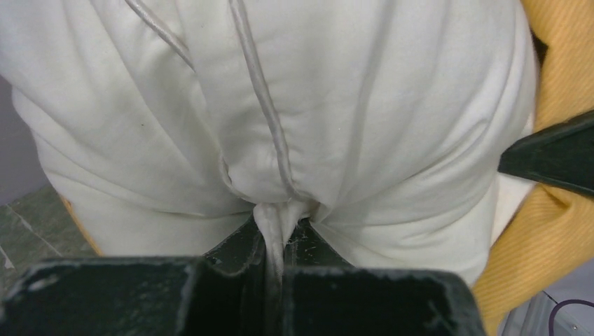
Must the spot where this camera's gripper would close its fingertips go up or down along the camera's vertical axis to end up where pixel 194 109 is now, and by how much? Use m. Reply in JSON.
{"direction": "up", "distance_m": 0.037}

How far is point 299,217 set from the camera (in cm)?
11.1

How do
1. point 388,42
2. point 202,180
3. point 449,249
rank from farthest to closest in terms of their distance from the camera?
point 449,249 > point 202,180 > point 388,42

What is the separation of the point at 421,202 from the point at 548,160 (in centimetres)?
7.5

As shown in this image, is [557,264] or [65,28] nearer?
[65,28]

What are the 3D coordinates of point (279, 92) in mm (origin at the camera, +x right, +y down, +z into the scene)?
(-5, -22, 86)

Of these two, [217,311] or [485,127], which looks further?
[485,127]

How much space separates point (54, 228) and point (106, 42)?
482 mm

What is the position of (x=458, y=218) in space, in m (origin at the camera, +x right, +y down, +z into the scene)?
(0.068, 0.020, 0.125)

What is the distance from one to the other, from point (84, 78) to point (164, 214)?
5.3 cm

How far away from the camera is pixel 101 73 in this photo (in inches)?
3.57

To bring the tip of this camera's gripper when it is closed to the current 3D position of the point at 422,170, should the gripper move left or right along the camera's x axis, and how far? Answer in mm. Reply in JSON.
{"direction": "right", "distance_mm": 51}

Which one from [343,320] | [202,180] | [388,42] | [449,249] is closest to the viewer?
[343,320]

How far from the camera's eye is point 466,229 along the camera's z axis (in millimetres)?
127

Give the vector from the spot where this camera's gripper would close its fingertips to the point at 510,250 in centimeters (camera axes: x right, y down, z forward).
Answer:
(11.6, 2.4, 0.3)

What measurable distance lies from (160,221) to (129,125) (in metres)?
0.040

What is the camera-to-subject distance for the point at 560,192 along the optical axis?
143 mm

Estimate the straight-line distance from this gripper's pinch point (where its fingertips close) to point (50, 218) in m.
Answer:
0.475

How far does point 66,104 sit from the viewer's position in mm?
92

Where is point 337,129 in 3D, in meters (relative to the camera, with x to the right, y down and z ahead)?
(0.012, -0.012, 0.089)

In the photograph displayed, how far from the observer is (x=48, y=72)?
9.1 centimetres

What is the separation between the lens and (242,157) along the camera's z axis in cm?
9.5

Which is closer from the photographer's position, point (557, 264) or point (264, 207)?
point (264, 207)

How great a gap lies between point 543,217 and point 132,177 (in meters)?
0.185

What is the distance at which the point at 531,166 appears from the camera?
0.141 metres

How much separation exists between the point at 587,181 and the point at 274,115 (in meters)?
0.145

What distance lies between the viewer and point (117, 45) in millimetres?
87
